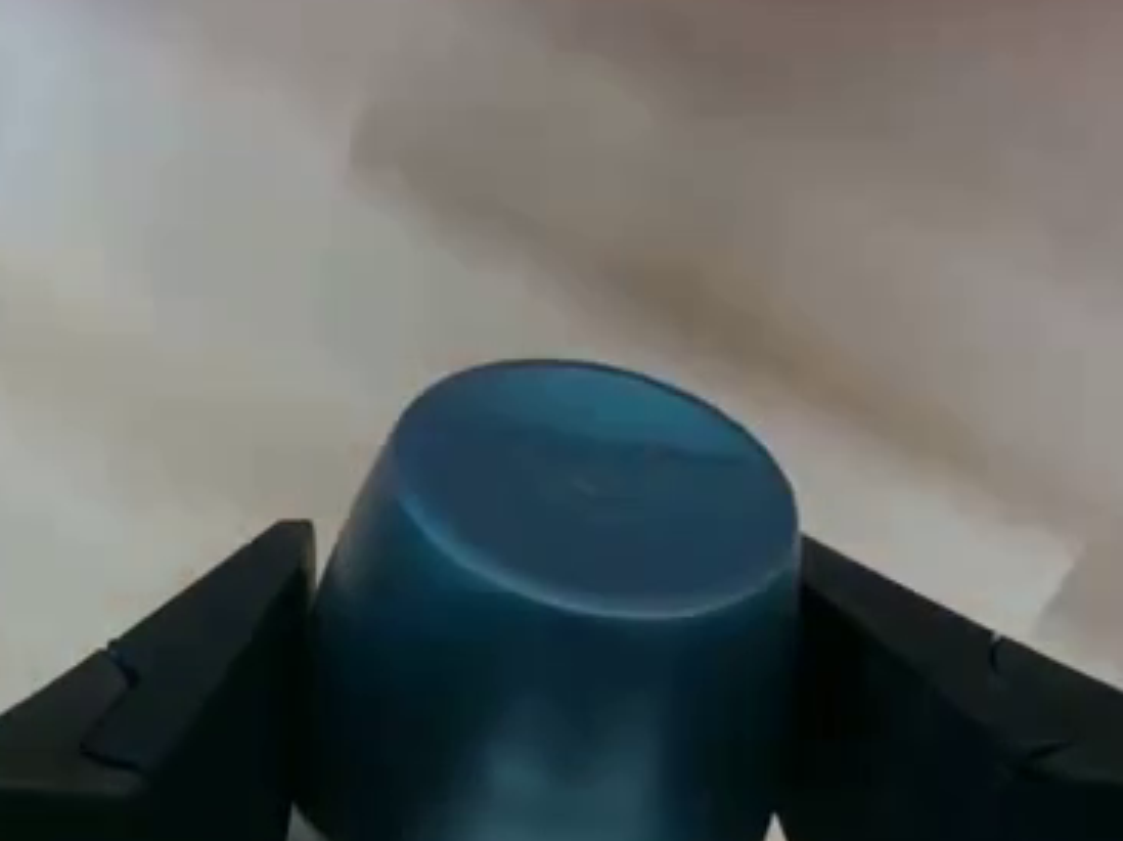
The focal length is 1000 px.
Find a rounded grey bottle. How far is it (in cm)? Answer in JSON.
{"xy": [553, 609], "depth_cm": 7.0}
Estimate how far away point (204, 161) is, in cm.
19.8
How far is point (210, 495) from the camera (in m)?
0.209
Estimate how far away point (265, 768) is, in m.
0.081
